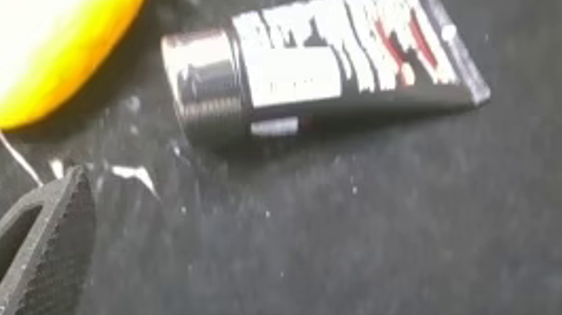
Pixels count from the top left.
> To help a person at the camera spot the black squeeze tube, should I tell them it's left or right of the yellow lemon-like fruit @ 53,13?
right
> In this photo, which way should my eyes move to go from the black squeeze tube to the yellow lemon-like fruit @ 53,13, left or right?
left
